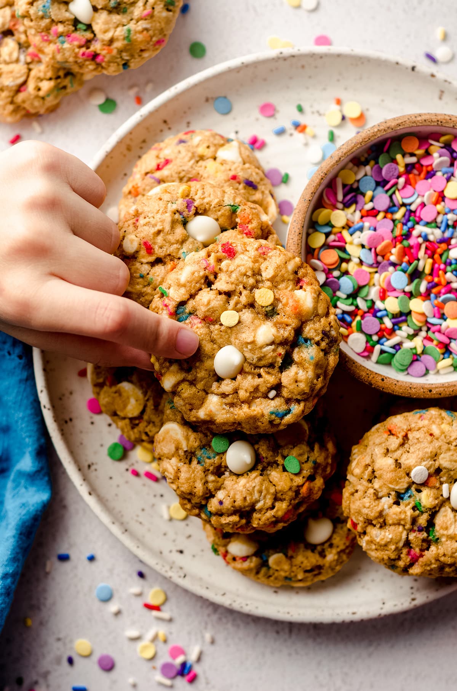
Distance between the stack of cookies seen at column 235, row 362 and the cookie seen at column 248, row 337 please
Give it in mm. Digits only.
10
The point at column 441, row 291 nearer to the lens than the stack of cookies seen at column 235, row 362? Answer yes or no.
no
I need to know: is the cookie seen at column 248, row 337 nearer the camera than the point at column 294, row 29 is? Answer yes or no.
yes
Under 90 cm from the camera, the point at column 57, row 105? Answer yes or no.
yes
